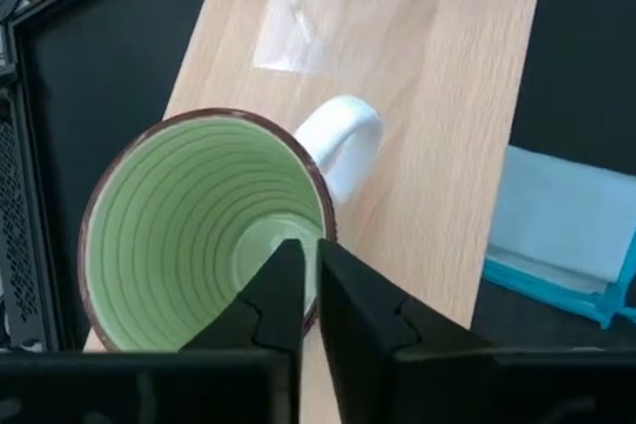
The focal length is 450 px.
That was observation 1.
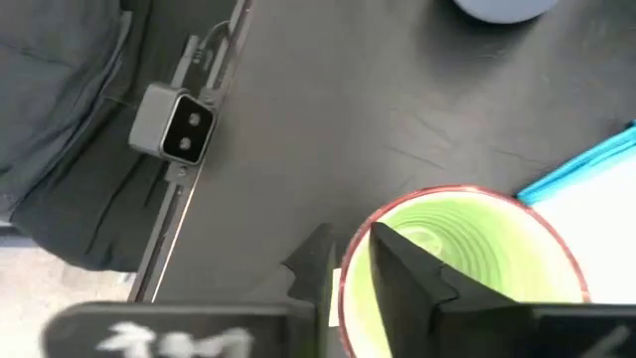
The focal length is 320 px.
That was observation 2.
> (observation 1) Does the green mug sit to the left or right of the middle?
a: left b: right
a
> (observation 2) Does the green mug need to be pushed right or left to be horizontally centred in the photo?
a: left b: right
a
